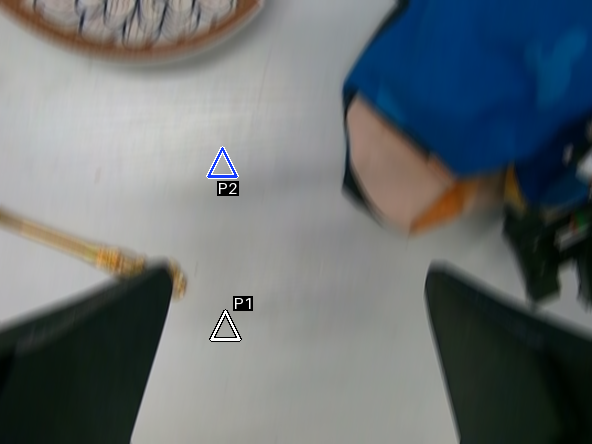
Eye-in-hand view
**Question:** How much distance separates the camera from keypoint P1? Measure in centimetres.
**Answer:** Approx. 32.4 centimetres

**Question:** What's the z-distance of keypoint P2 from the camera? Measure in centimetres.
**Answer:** Approx. 30.7 centimetres

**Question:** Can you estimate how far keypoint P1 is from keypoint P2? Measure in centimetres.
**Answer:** Approx. 12.1 centimetres

